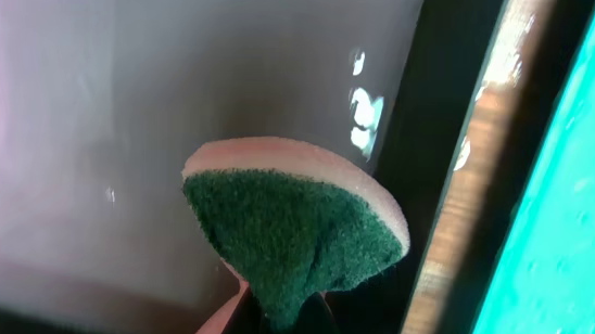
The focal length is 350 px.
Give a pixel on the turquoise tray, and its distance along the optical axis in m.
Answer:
(573, 193), 0.117 m

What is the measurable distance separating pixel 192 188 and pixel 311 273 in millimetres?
31

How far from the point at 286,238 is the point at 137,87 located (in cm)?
7.9

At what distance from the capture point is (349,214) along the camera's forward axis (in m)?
0.07

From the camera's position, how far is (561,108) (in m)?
0.11

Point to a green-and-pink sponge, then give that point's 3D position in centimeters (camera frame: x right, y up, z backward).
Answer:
(295, 231), at (0.0, -1.3, -7.2)

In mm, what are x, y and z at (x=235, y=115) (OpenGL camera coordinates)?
(-21, 17, -116)

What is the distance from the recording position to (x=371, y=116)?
0.377ft

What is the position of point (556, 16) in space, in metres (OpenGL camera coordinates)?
(0.078, 0.045, -0.110)

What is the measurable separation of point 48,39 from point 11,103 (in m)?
0.03

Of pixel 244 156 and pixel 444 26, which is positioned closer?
pixel 244 156

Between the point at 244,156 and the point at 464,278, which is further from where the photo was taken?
the point at 464,278

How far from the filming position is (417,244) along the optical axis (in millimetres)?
119

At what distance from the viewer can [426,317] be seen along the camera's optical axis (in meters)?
0.12

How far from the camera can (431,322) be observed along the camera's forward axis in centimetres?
12.5

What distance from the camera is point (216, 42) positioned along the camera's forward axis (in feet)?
0.37

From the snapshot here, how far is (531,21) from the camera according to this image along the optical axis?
11.0 centimetres

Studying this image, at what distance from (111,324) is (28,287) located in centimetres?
3.4
